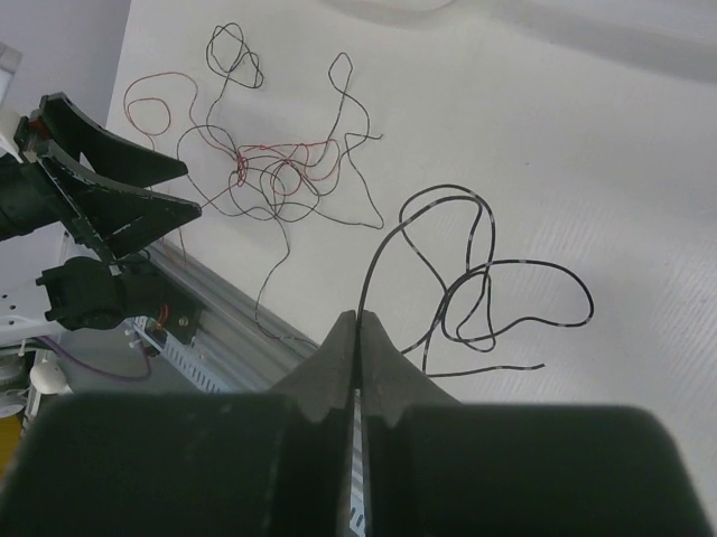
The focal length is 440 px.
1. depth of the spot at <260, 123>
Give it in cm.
54.3 centimeters.
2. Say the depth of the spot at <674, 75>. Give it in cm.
The depth is 33.2 centimeters.
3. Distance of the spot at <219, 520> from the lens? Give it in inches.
1.2 inches, roughly.
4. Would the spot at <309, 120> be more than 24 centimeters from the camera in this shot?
yes
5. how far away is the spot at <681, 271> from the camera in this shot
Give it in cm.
Roughly 33.3 centimeters from the viewpoint.
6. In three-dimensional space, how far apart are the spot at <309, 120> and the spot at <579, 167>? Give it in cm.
I'd say 29.2 centimeters.
